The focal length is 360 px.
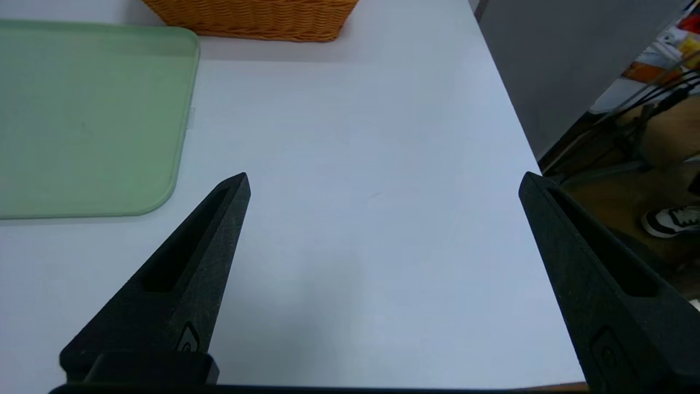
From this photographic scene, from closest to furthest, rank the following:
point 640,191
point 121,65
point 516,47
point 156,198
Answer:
point 156,198, point 121,65, point 516,47, point 640,191

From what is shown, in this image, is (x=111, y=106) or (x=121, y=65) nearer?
(x=111, y=106)

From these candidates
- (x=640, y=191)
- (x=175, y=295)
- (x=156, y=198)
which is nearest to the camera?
(x=175, y=295)

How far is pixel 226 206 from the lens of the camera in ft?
0.326

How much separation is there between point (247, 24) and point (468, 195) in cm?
34.6

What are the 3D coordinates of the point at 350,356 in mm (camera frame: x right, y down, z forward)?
(-2, 130, 292)

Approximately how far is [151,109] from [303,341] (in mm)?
302

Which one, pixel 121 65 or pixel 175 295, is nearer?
pixel 175 295

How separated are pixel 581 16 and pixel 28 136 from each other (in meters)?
0.917

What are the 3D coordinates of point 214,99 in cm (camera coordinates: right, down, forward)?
(-16.1, -11.6, 41.2)

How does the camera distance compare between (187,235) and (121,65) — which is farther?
(121,65)

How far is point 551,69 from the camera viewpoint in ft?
2.674

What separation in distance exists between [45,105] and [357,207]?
352 millimetres

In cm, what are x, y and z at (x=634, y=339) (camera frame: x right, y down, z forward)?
(5.3, 2.6, 6.6)

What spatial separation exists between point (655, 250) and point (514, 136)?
122.5 cm

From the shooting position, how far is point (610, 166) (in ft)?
4.641

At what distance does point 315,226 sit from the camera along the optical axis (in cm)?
34.7

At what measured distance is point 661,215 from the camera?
124.7 centimetres

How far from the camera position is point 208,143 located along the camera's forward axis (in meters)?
0.381

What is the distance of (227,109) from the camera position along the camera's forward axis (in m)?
0.407

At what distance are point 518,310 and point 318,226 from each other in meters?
0.203

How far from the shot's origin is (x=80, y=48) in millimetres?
424

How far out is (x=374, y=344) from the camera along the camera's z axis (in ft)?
0.980
